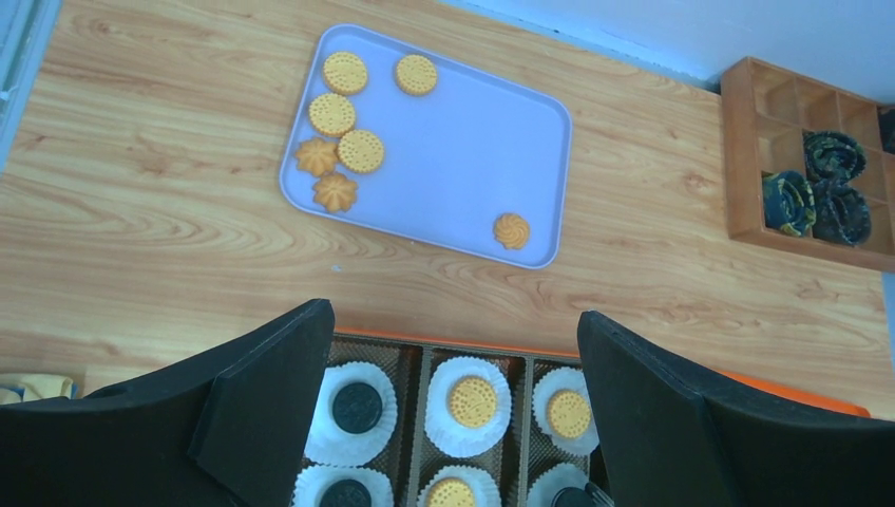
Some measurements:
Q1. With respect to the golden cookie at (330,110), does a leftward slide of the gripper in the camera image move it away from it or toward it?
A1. Toward it

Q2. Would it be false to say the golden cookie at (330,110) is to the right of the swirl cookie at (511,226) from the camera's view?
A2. Yes

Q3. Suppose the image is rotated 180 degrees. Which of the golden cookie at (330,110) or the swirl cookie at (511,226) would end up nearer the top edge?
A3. The swirl cookie

